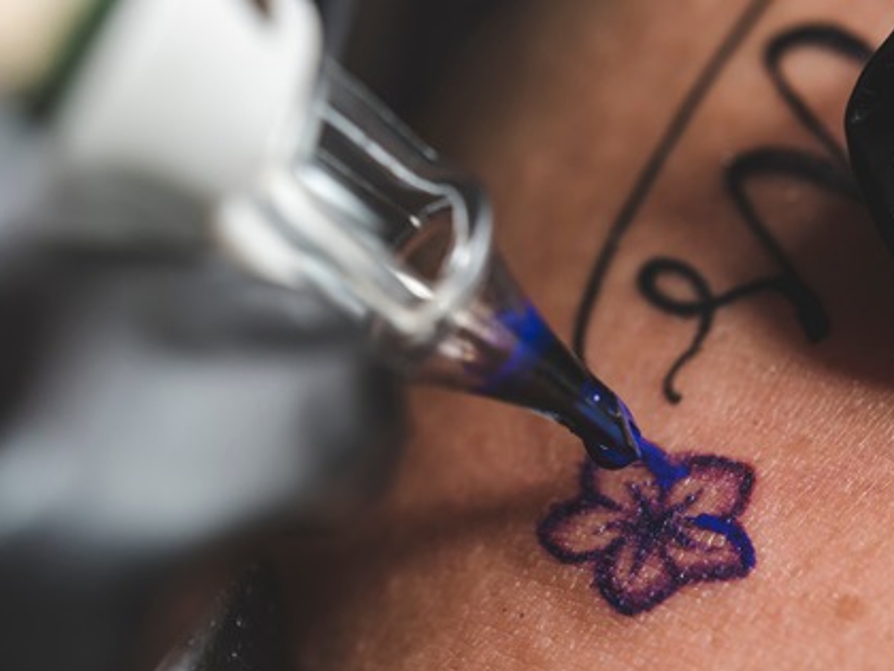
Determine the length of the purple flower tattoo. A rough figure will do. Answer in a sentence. The length of the purple flower tattoo is about 11 millimetres.
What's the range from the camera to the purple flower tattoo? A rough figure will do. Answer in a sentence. The picture puts the purple flower tattoo at a depth of 96 millimetres.
